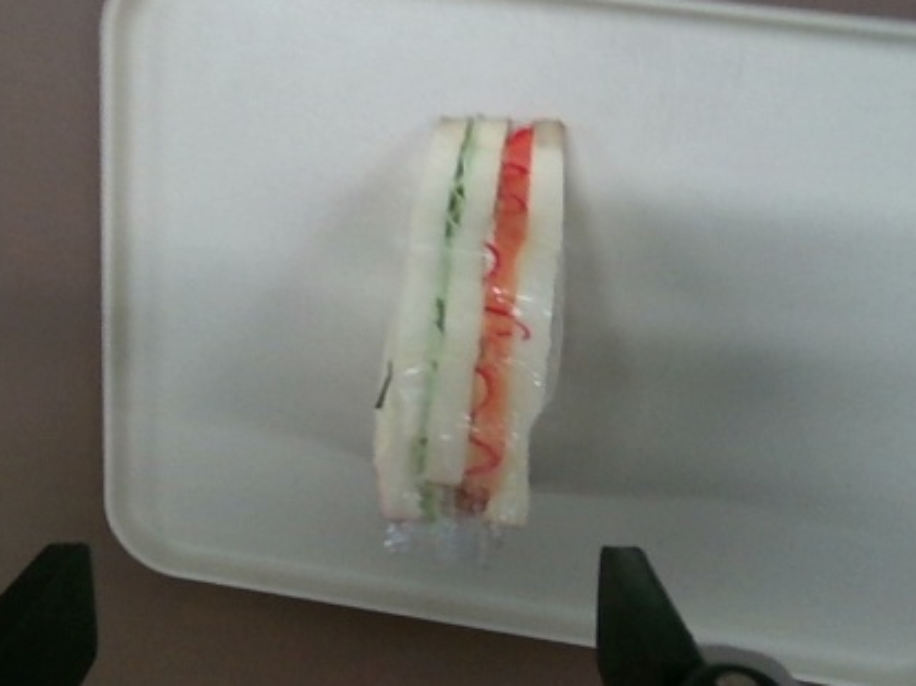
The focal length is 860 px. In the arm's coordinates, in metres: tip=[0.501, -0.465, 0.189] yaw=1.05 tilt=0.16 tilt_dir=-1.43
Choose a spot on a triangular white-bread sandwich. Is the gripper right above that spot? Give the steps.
Triangular white-bread sandwich: at (473, 327)
Going straight down, the gripper lands at: (416, 366)
Error right in the picture ≈ 0.017 m
Error up in the picture ≈ 0.011 m
Picture right, in the arm's axes = (cos(yaw), sin(yaw)) = (cos(1.05), sin(1.05)) = (0.498, 0.867)
Picture up, in the arm's axes = (-sin(yaw), cos(yaw)) = (-0.867, 0.498)
Move = error right × picture right + error up × picture up = 0.017 × (0.498, 0.867) + 0.011 × (-0.867, 0.498) = (-0.001, 0.020) m
Goal = tip + move = (0.501, -0.465) + (-0.001, 0.020) = (0.500, -0.445) m
Length of the move = √((-0.001)² + 0.020²) = 0.02002 m
Lined up (within 0.02 m)? 0.02002 ≥ 0.02, so no
